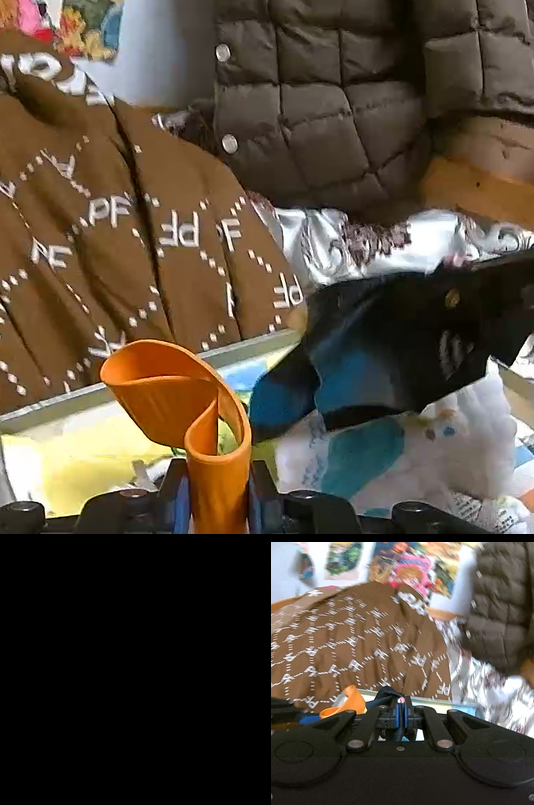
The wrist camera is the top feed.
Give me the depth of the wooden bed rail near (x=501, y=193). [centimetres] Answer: 56.3 centimetres.
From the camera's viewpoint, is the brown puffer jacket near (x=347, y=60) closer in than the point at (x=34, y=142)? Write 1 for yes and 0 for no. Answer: 0
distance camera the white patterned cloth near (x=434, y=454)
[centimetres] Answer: 20.5 centimetres.
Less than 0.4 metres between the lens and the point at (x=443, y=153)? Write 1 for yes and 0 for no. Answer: 0
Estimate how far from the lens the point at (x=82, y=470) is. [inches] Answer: 10.4 inches.
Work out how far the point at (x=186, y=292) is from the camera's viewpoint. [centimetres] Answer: 37.2 centimetres.
